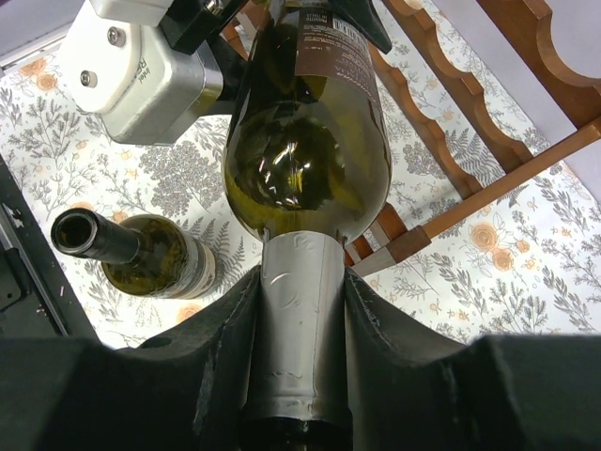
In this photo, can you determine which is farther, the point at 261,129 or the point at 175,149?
the point at 175,149

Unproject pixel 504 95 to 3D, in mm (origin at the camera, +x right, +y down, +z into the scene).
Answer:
(318, -212, 577)

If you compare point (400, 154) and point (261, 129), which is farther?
point (400, 154)

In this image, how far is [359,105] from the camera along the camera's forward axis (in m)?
0.149

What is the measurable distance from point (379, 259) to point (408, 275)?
0.836ft

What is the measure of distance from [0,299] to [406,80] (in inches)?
24.80

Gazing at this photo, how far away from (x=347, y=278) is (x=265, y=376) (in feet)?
0.145

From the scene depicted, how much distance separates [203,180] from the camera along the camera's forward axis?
20.92 inches

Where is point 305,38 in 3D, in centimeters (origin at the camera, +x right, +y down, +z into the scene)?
(0.1, -8.3, 15.9)

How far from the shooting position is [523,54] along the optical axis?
1.053 feet

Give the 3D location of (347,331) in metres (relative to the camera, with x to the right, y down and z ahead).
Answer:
(0.014, 0.034, 0.121)

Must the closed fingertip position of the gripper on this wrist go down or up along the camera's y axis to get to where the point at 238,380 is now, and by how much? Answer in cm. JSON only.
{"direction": "down", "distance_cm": 1.9}

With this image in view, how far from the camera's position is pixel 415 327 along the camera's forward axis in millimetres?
85

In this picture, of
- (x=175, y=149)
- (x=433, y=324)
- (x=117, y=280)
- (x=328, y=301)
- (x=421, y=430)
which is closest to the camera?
(x=421, y=430)

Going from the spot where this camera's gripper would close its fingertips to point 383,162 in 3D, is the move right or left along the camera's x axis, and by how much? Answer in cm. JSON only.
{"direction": "right", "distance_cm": 3.5}

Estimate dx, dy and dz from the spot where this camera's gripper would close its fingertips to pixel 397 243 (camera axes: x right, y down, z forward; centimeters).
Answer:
(6.4, -1.0, 9.6)

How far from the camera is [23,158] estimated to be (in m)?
0.530

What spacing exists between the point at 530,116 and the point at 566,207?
15.0cm

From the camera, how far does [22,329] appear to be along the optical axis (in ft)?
1.570

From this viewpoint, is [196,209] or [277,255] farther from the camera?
[196,209]

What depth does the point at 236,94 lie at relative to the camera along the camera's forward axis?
8.80 inches

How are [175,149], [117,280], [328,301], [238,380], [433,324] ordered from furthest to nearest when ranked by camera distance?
1. [175,149]
2. [433,324]
3. [117,280]
4. [328,301]
5. [238,380]

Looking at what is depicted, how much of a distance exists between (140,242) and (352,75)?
0.689ft

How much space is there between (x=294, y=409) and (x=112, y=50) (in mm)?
122

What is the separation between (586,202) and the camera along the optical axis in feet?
1.787

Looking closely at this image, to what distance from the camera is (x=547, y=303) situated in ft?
1.680

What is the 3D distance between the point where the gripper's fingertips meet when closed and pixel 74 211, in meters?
0.159
